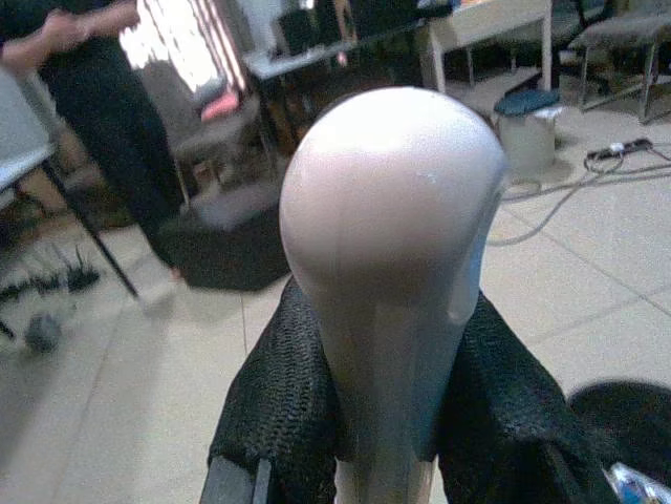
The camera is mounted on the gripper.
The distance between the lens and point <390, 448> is 71 millimeters.
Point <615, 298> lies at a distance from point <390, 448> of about 1164 millimeters.
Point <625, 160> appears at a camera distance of 1510 millimeters.
